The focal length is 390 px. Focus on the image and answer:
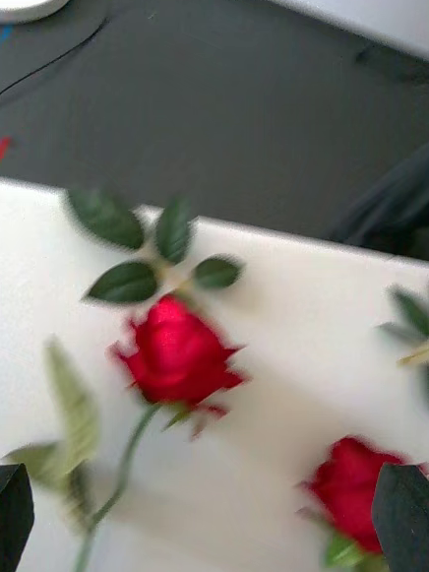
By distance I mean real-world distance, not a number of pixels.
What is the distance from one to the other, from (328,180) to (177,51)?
72.9 cm

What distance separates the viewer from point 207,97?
136.9cm

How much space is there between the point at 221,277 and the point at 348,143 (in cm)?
140.8

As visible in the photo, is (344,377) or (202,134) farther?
(202,134)

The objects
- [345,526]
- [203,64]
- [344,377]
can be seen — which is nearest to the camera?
[345,526]

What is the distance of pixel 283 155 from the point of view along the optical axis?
1.386 metres

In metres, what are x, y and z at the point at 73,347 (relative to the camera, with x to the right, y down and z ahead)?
(-0.102, 0.044, 0.276)

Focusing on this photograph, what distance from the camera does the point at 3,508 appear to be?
0.087 metres

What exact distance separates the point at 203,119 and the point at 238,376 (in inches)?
49.78

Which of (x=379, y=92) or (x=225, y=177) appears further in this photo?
(x=379, y=92)

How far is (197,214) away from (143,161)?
24.0cm

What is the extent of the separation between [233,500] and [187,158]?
3.748ft

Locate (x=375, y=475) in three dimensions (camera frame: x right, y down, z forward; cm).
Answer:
(10.1, 11.8, 24.2)

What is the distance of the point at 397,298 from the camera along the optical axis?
373mm

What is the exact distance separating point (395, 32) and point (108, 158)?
1.462 meters

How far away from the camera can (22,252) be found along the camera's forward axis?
28.6cm

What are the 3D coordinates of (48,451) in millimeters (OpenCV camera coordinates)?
(-110, 109, 251)

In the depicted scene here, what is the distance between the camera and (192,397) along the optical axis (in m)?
0.232

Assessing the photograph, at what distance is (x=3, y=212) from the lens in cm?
29.1

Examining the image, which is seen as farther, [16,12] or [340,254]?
[16,12]

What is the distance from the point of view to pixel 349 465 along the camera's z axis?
0.250 m

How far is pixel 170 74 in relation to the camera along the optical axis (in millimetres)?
1359

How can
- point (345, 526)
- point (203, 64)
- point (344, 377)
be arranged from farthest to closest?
point (203, 64)
point (344, 377)
point (345, 526)
